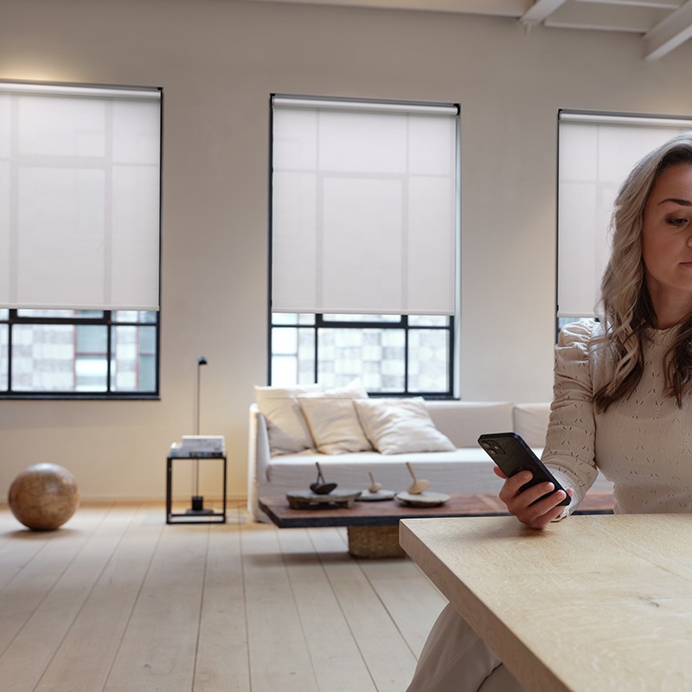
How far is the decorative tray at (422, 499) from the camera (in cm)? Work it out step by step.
Opposite edges: (395, 499), (449, 499)
Actual span: about 27.6 cm
Span in pixels = 449 - 395 = 54 px
Focal length: about 980 px
Depth = focal length * actual span / span in pixels = 980 * 27.6 / 54 = 500.9 cm
